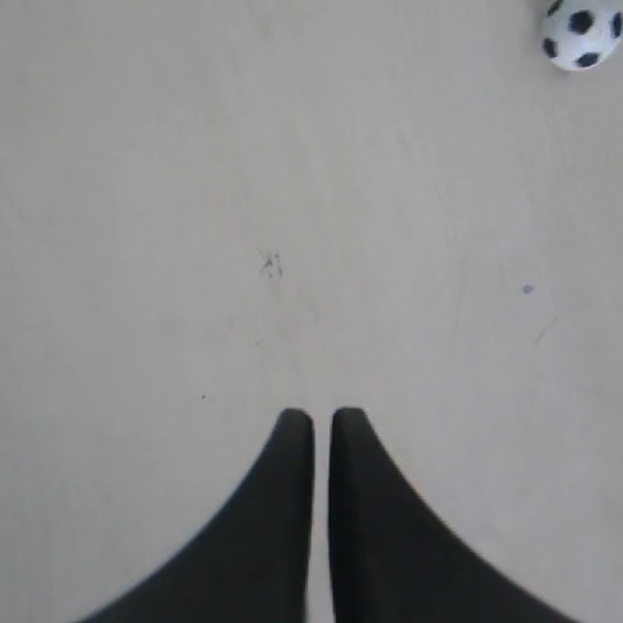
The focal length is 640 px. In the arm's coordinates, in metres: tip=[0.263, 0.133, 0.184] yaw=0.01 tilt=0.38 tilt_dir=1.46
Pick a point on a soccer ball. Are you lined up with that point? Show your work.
Soccer ball: at (583, 35)
Where the gripper would land: (300, 359)
Offset right in the image ≈ 0.136 m
Offset up in the image ≈ 0.159 m
Image right, in the arm's axes = (cos(yaw), sin(yaw)) = (cos(0.01), sin(0.01)) = (1.000, 0.010)
Image up, in the arm's axes = (-sin(yaw), cos(yaw)) = (-0.010, 1.000)
Move = offset right × image right + offset up × image up = 0.136 × (1.000, 0.010) + 0.159 × (-0.010, 1.000) = (0.134, 0.160) m
New position = tip + move = (0.263, 0.133) + (0.134, 0.160) = (0.397, 0.293) m
Length of the move = √(0.134² + 0.160²) = 0.209 m
Lined up (within 0.02 m)? 0.209 ≥ 0.02, so no
